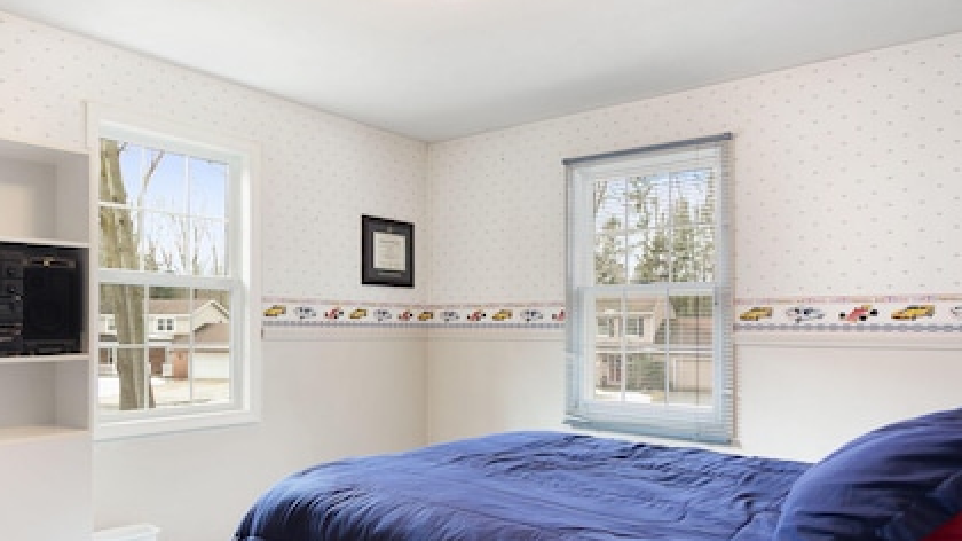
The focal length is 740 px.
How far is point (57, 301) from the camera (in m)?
2.842
